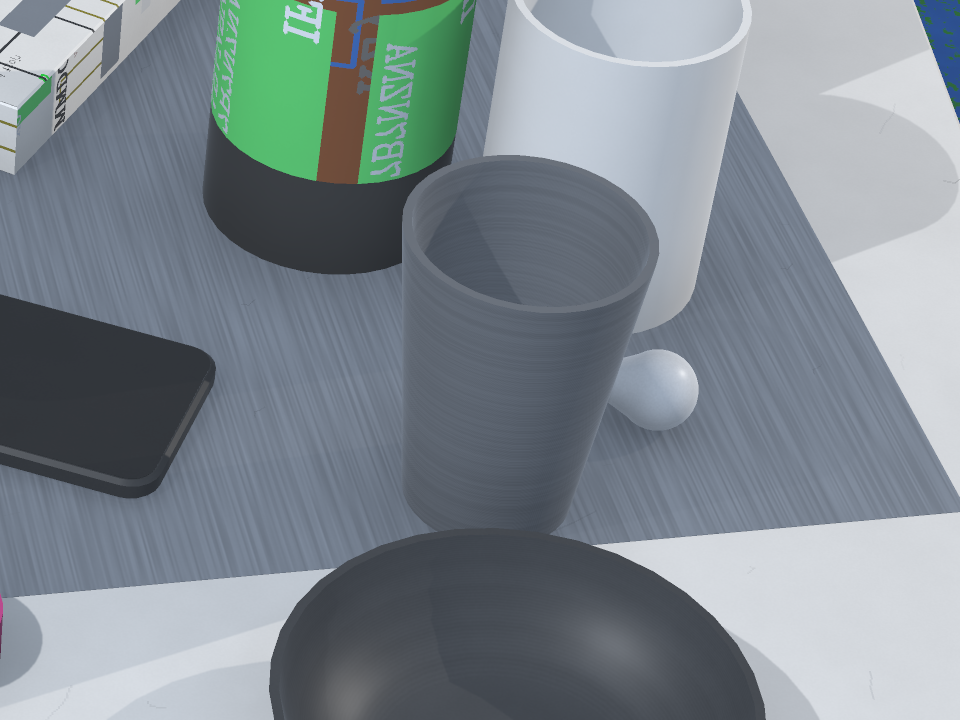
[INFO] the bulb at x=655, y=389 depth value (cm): 114
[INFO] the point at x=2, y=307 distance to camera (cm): 115
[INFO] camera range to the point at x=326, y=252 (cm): 119
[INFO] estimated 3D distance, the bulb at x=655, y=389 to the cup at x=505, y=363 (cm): 11
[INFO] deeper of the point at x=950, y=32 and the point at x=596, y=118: point at x=950, y=32
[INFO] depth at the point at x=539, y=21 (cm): 119
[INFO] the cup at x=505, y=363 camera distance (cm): 104
